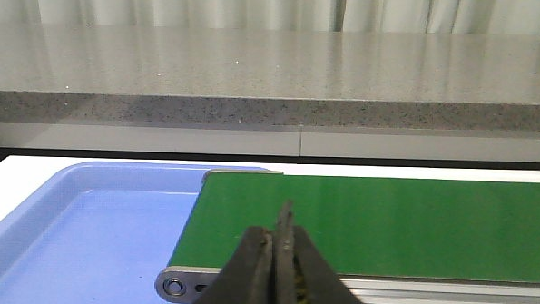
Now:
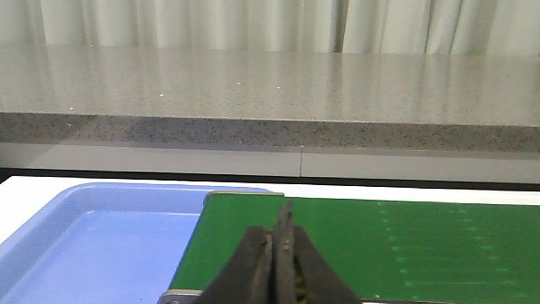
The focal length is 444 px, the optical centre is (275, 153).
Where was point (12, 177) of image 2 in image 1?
[9, 156]
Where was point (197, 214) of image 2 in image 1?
[195, 193]
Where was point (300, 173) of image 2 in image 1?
[300, 153]
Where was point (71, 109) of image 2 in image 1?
[67, 88]
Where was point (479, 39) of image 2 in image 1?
[481, 17]
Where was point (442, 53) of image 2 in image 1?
[443, 32]
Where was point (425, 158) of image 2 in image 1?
[425, 137]
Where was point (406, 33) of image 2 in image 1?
[407, 11]
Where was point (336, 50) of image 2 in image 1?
[336, 29]
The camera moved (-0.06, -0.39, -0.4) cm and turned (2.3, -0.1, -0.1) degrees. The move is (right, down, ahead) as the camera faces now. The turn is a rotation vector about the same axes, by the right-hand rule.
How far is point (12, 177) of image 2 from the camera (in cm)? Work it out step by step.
In image 1: (9, 156)
Lens distortion: small
Corrected for the turn = (9, 156) rotated by (-2.3, 0.1, 0.1) degrees = (10, 173)
Shift in y = 173 - 177 = -4 px, too small to triangulate
Depth: about 62.4 cm
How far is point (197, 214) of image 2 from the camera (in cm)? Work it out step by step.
In image 1: (195, 193)
Lens distortion: small
Corrected for the turn = (195, 193) rotated by (-2.3, 0.1, 0.1) degrees = (195, 211)
Shift in y = 211 - 214 = -3 px, too small to triangulate
Depth: about 53.4 cm
